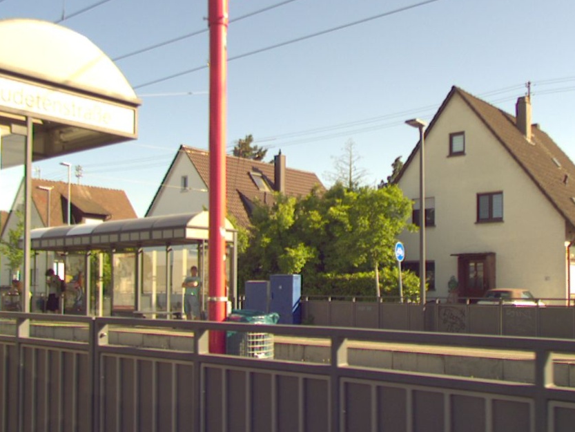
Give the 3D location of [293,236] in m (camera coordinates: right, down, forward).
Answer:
(0.21, 0.87, 29.15)

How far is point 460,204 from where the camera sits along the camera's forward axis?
3008 centimetres

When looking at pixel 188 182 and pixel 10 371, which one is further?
pixel 188 182

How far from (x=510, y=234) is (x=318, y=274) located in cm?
818

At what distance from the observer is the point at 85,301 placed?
74.4ft

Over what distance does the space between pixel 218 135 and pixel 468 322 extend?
11.9 meters

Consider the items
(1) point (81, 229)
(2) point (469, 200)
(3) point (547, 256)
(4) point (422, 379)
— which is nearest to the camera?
(4) point (422, 379)

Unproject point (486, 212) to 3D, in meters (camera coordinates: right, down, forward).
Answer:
(8.46, -0.12, 29.44)

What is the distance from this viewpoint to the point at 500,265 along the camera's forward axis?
94.2 feet

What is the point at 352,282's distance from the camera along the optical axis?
2704 cm

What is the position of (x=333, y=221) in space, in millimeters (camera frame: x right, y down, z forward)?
(1925, 253, 29179)

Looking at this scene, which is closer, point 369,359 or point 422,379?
point 422,379

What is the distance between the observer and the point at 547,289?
27311 millimetres

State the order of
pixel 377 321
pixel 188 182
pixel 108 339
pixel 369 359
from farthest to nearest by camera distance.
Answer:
pixel 188 182, pixel 108 339, pixel 377 321, pixel 369 359

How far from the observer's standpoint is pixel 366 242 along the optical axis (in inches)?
881

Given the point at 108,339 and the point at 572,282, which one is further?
the point at 572,282

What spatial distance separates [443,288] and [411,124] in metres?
16.9

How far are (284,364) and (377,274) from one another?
1412 centimetres

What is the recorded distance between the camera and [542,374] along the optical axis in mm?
10216

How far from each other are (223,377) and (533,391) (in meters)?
4.30

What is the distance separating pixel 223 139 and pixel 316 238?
2593 cm

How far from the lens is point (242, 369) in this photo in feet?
37.6

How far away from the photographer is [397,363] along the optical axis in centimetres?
1184
